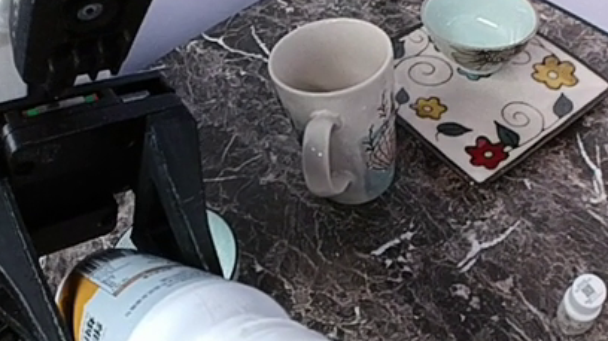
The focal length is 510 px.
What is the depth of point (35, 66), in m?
0.13
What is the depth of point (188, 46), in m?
0.66
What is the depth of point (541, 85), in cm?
45.1
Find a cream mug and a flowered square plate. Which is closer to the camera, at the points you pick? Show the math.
Cream mug: pixel (331, 66), depth ≈ 40.2 cm
Flowered square plate: pixel (483, 122), depth ≈ 44.5 cm
Compare the depths: 40.2 < 44.5
Closer to the camera: cream mug
